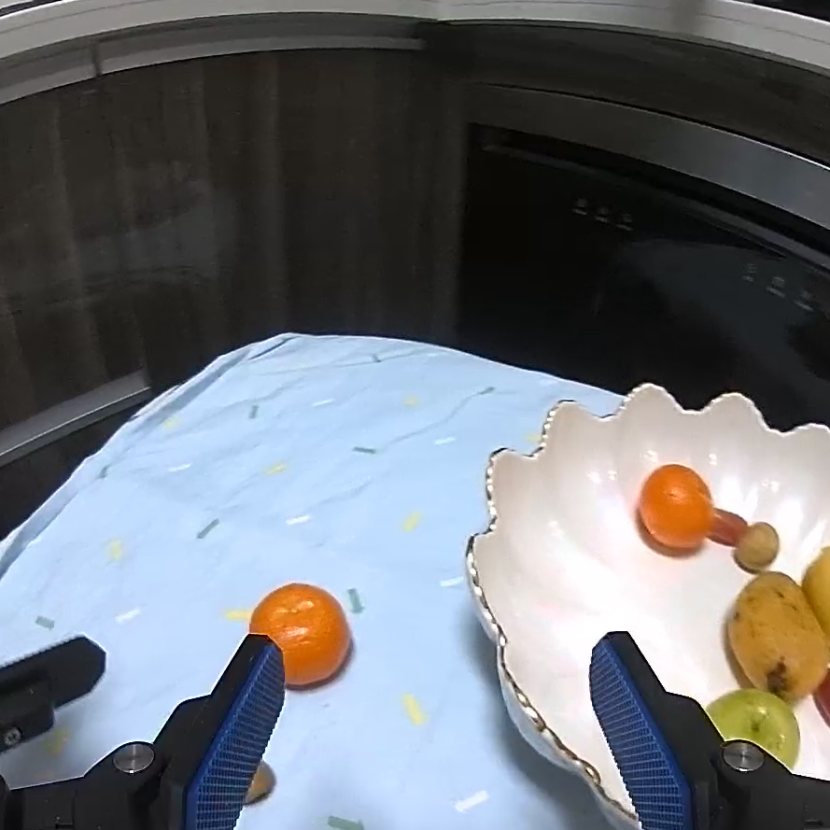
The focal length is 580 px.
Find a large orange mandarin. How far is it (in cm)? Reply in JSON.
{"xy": [300, 620], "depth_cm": 23.6}
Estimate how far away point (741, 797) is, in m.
0.065
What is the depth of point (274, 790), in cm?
20.8
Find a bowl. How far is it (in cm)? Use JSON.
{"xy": [565, 569], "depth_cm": 28.7}
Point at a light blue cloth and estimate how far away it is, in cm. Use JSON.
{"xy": [321, 459], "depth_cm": 36.1}
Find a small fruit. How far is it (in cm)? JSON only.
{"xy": [756, 717], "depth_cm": 18.4}
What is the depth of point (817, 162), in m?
0.315
